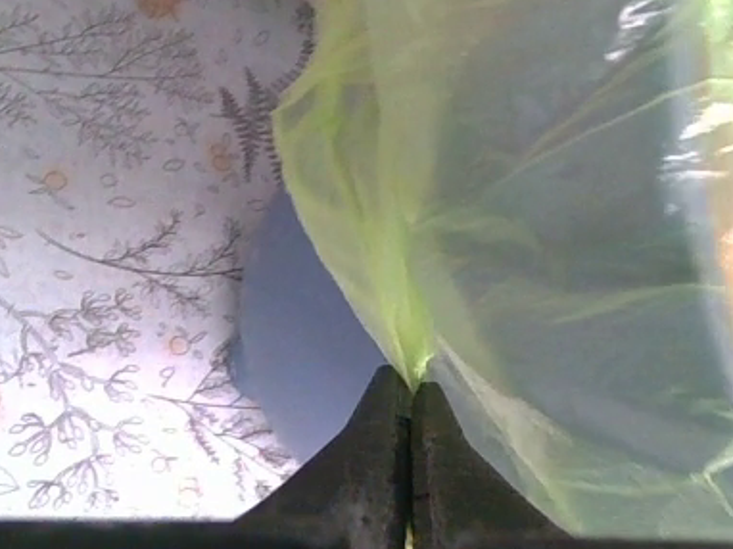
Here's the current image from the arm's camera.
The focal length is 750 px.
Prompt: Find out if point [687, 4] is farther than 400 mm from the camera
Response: No

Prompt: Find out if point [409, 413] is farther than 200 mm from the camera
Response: No

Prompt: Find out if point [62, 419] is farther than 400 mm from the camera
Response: No

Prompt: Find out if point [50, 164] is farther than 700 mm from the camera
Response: No

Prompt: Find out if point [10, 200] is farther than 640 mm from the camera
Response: No

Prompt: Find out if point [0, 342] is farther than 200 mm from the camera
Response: Yes

